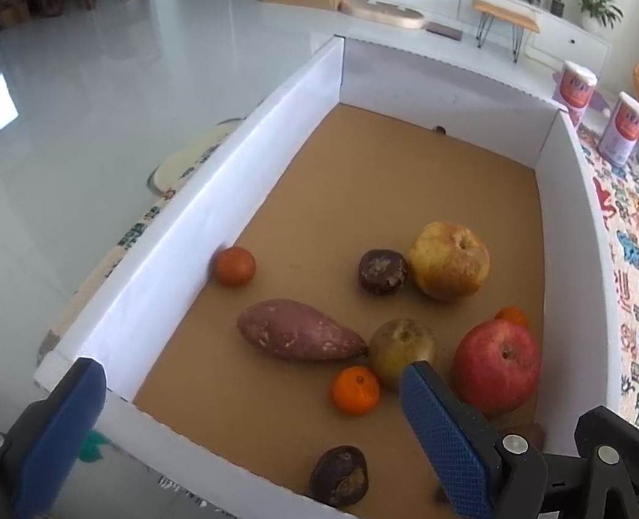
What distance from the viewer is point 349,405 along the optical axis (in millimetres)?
227

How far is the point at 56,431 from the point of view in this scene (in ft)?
0.20

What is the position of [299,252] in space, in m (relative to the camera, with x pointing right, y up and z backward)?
(-0.017, 0.006, -0.320)

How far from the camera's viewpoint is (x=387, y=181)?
387mm

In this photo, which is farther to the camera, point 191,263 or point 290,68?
point 290,68

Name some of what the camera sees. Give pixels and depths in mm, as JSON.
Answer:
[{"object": "sweet potato", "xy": [299, 339], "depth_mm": 236}, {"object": "red apple", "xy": [496, 368], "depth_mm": 213}]

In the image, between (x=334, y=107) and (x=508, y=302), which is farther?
(x=334, y=107)

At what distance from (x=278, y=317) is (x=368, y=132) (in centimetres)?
28.8

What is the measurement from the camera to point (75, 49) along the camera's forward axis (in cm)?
193.4

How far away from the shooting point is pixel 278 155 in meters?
0.34

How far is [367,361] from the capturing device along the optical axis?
0.857 feet

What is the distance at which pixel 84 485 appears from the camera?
1.917 ft

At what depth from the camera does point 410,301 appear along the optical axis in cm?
30.1

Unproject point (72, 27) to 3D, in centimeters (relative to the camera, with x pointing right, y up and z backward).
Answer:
(-199.6, 201.1, -226.4)

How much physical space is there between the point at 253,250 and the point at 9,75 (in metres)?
2.81

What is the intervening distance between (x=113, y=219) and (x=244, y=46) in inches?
53.31

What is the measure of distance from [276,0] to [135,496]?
300.9 centimetres

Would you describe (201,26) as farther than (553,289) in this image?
Yes
